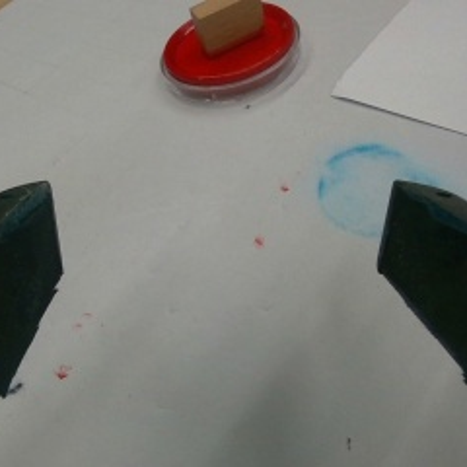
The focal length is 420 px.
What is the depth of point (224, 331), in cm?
15.6
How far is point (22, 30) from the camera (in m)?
0.358
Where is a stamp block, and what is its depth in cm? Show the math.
Position in the image: (226, 24)
Edge pixels: (195, 27), (259, 27)
Size in the image = 259 - 195 = 64 px
Physical size ≈ 3.4 cm
Distance = focal length * physical size / size in the image = 420 * 3.4 / 64 = 22.3 cm
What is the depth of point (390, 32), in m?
0.230
